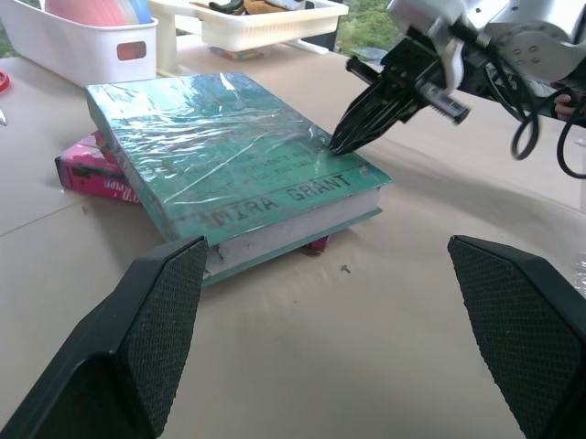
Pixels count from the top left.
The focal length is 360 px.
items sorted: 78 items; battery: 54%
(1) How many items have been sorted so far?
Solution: 78 items
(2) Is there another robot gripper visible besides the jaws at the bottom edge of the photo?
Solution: Yes, there is.
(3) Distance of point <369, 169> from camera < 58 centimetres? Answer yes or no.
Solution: yes
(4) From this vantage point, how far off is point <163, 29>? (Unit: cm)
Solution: Its depth is about 50.1 centimetres.
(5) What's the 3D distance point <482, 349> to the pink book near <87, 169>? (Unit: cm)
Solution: Approximately 29.5 centimetres.
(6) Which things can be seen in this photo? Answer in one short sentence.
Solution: A thick book resting on a pink item, two plastic bins, a robot arm with a dark gripper, and the camera's own black jaws are in view.
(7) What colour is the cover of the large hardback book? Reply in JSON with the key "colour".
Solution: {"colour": "teal"}
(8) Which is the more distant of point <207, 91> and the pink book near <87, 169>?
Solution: Point <207, 91> lies farther out.
